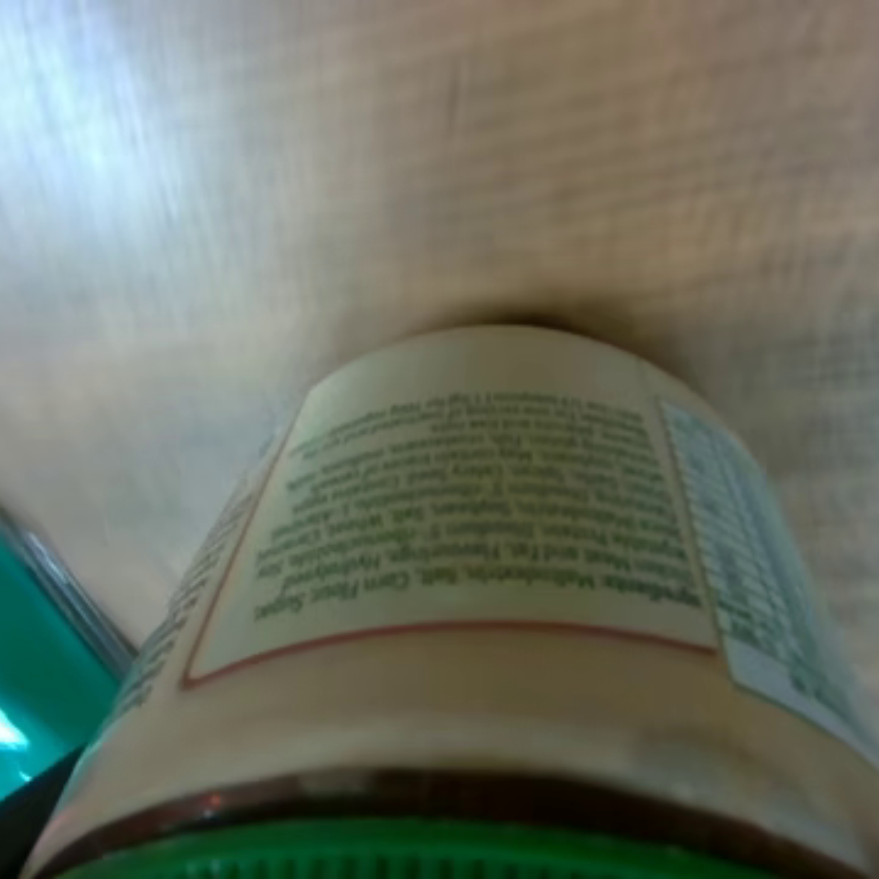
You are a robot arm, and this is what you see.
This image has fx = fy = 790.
Query: What's the distance between the gripper's fingertips and the green lid at <377, 846> (inches)?
Result: 1.8 inches
